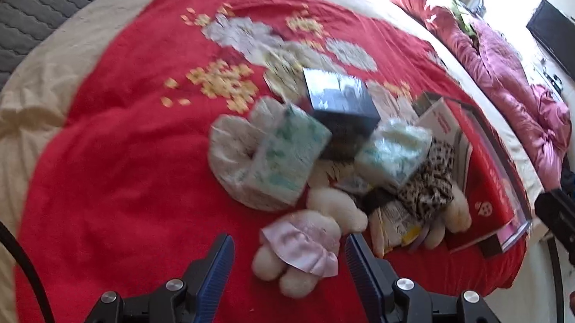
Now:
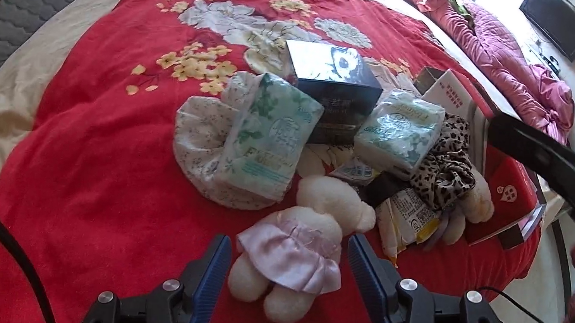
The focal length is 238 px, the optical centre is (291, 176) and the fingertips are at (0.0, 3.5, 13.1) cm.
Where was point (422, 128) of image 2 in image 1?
[410, 152]
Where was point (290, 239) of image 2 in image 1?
[302, 234]
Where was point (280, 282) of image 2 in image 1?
[294, 265]
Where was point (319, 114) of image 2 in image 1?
[328, 138]
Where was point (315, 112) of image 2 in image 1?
[325, 136]
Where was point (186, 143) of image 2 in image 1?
[220, 155]
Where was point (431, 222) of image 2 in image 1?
[414, 229]
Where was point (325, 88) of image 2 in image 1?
[333, 115]
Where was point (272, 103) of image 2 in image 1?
[293, 130]
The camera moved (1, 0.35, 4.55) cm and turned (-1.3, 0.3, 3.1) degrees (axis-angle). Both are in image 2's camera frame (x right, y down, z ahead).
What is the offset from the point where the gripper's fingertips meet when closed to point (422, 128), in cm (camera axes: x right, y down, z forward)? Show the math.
Same point in image 1: (410, 152)
Lens distortion: too large to triangulate
Depth ≈ 16.8 cm
Right of the camera ≈ 10.5 cm
Down from the camera ≈ -3.9 cm
Offset = (right, down, depth) − fingertips = (10.5, -3.9, 16.8) − (0.0, 3.5, 13.1) = (10.5, -7.4, 3.7) cm
Would closing now pinch that exact spot? no
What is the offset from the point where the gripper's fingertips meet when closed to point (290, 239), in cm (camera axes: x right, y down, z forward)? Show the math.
Same point in image 1: (302, 234)
Lens distortion: small
Without the rotation = (302, 234) rotated by (1.3, -0.3, -3.1) degrees = (304, 228)
Parallax in x = 304 − 290 = 14 px
Pixels from centre = 304 − 291 = 13 px
Depth = (focal length × move right − pixels from centre × move ahead) / parallax = (238 × 1 − 13 × 4.55) / 14 = (238 − 59.15) / 14 = 178.85 / 14 = 12.8 cm
Right of the camera = (x − centre x) × depth / focal length = (290 − 291) × 12.8 / 238 = -0.1 cm
Down from the camera = (y − centre y) × depth / focal length = (239 − 176) × 12.8 / 238 = 3.4 cm
Offset = (right, down, depth) − fingertips = (-0.1, 3.4, 12.8) − (0.0, 3.5, 13.1) = (-0.1, -0.1, -0.3) cm
Would closing now pinch that exact spot? yes
